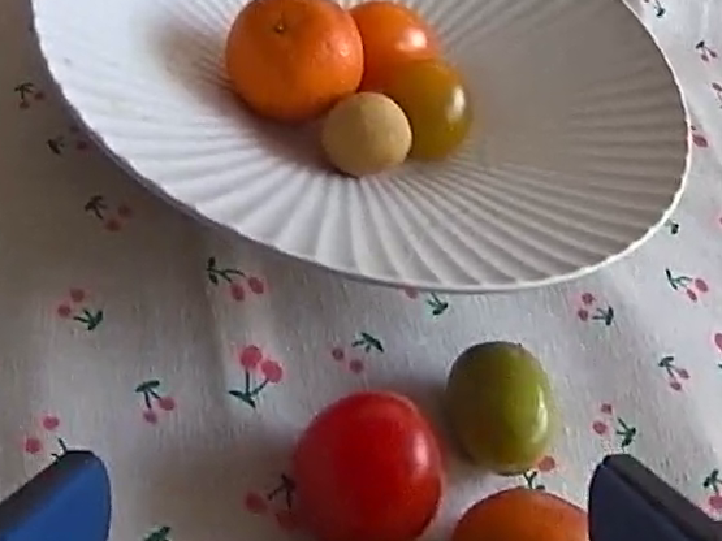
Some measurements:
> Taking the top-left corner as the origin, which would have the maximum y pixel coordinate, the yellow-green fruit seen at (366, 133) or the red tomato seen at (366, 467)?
the red tomato
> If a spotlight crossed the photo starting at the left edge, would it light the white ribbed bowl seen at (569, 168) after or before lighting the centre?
after
